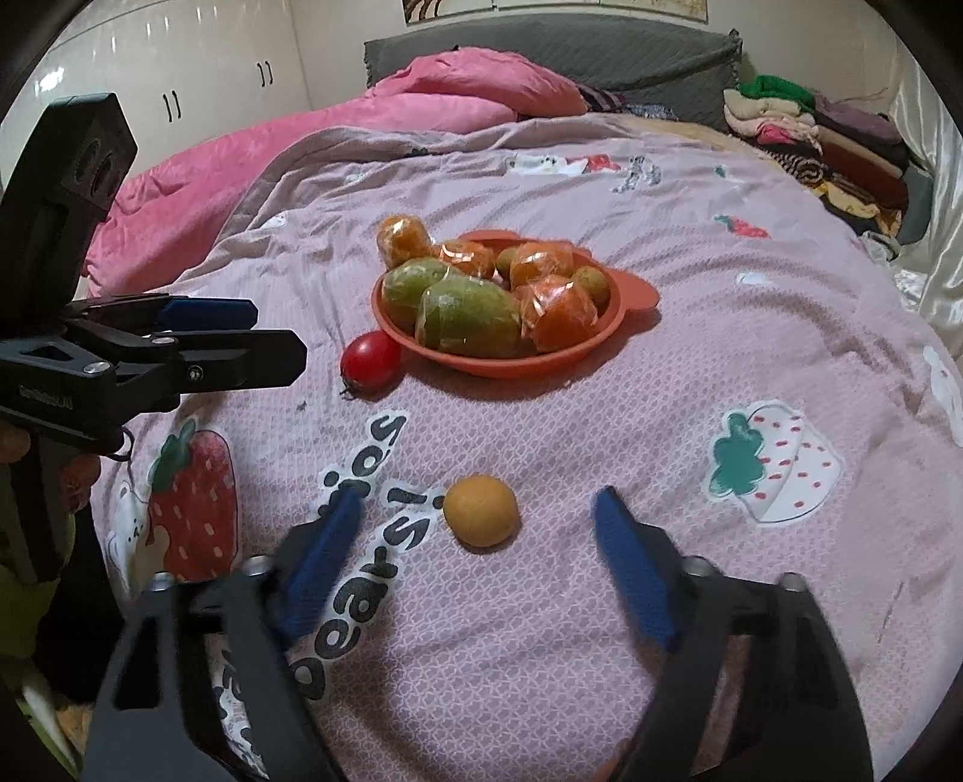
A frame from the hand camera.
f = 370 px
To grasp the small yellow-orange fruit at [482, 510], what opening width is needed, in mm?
It measures about 26 mm.
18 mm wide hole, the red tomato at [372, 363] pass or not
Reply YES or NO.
NO
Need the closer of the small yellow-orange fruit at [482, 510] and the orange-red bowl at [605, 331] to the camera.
The small yellow-orange fruit.
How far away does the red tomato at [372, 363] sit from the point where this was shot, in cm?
Approximately 17.6 cm.
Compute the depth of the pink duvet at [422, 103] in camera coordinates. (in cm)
52.9 cm or so.
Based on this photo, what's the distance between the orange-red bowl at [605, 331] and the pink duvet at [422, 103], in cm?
Around 66.0 cm.
